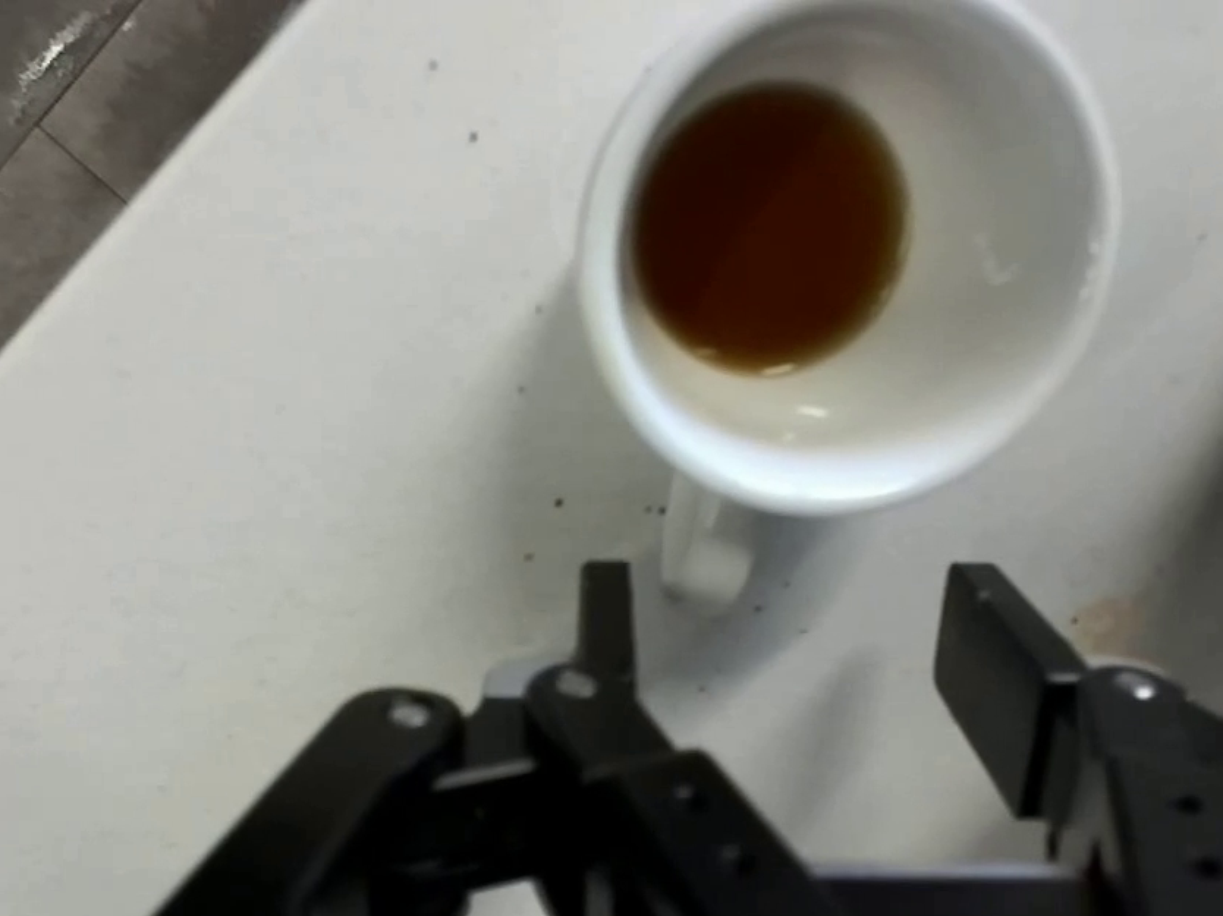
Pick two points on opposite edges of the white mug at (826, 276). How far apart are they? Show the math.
Real size ≈ 6.3 cm
Edges: (592, 348), (1117, 189)
Size in the image = √((1117 − 592)² + (348 − 189)²) = 549 px
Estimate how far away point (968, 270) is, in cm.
14.7
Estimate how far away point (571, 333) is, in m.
0.171
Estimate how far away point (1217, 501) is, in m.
0.196
